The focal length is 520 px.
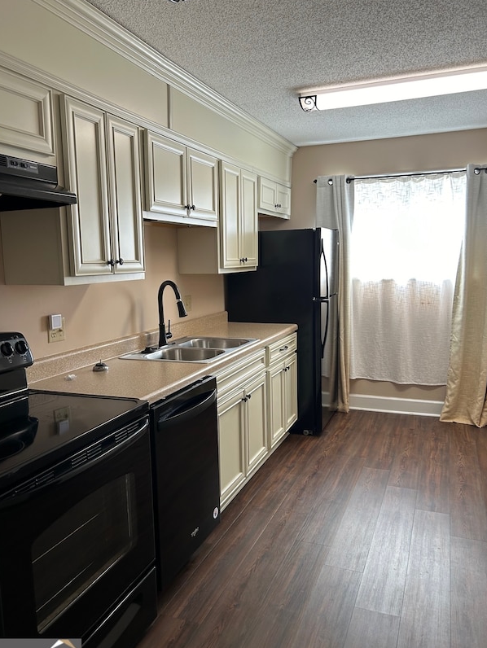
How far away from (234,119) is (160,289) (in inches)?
53.6

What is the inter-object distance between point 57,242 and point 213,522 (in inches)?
60.9

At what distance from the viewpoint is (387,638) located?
6.49 ft

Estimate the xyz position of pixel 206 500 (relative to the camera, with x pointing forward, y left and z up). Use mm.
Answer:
(2509, 179, -851)

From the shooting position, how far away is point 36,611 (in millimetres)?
1444

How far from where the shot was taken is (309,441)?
13.5ft

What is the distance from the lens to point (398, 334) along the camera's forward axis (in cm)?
470

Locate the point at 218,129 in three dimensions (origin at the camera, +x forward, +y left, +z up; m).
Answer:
(3.37, 0.16, 1.26)

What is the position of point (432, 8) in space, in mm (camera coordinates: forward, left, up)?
(2181, -785, 1314)

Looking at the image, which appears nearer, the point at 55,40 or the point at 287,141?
the point at 55,40

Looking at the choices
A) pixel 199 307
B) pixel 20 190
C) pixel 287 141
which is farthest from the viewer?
pixel 287 141

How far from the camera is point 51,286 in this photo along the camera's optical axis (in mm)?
2432

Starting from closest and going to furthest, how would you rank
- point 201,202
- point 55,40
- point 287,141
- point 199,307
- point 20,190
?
point 20,190 < point 55,40 < point 201,202 < point 199,307 < point 287,141

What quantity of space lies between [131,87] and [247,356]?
1.56 meters

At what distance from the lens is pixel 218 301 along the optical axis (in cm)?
424

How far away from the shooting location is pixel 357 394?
4961 millimetres

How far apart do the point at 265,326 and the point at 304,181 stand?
164cm

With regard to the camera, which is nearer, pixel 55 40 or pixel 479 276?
pixel 55 40

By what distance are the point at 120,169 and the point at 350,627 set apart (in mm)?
2153

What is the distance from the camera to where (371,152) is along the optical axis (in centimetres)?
464

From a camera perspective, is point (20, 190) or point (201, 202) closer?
point (20, 190)

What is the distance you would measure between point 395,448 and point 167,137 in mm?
2758

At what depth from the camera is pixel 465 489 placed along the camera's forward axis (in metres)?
3.22
